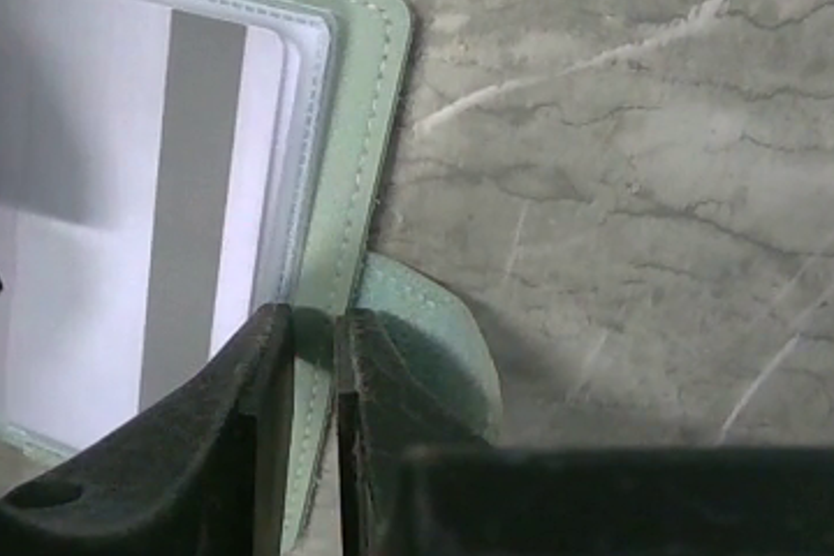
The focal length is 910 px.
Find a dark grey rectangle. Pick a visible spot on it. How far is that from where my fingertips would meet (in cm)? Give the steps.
Where the fingertips would meet: at (329, 319), depth ≈ 14.9 cm
Dark grey rectangle: at (205, 54), depth ≈ 14.3 cm
Forward = object depth - fingertip depth = 14.3 - 14.9 = -0.6 cm
Right of the fingertips ≈ -1.9 cm
Down from the fingertips ≈ -4.2 cm
Total distance = sqrt(forward^2 + right^2 + down^2) = sqrt((-0.6)^2 + (-1.9)^2 + (-4.2)^2) = 4.6 cm
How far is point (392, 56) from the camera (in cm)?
13.7
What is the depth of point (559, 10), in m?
0.13
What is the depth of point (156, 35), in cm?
14.4
